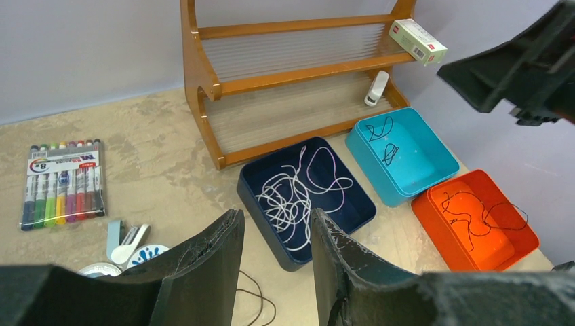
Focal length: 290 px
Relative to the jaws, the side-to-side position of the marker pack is 34.2 cm left.
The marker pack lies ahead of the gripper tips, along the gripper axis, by 19.9 cm.
